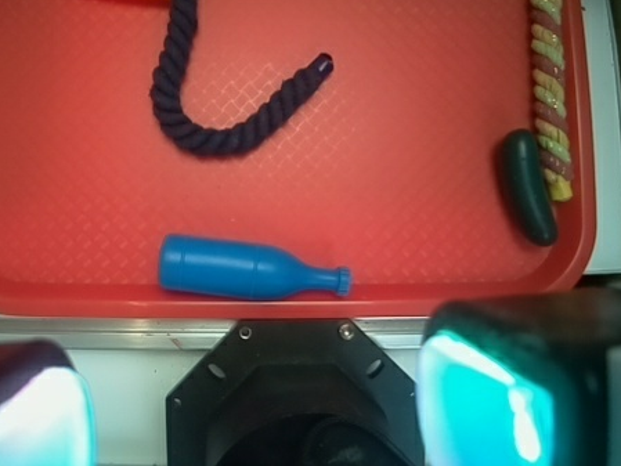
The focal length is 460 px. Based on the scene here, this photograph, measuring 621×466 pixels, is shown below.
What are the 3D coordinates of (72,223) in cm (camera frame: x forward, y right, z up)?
(26.2, -14.3, 0.5)

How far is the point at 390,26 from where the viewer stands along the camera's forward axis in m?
0.291

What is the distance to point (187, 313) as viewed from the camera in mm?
264

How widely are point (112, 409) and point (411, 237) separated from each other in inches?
8.32

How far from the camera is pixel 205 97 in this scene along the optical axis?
274mm

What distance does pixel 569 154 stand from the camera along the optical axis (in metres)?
0.297

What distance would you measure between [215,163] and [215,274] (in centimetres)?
6.9

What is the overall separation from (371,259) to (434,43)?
145 millimetres

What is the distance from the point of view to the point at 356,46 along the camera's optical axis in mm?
288

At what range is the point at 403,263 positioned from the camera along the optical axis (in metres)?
0.291

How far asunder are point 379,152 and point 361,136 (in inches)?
0.60

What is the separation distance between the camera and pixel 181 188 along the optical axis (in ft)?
0.891

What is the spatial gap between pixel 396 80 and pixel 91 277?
22.5cm

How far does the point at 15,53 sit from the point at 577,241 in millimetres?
372

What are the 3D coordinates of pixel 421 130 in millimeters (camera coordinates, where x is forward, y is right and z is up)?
(293, 70, 65)

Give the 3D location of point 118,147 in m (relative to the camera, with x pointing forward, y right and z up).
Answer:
(0.266, -0.117, 0.052)

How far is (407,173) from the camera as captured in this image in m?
0.292

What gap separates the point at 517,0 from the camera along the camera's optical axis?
304 mm
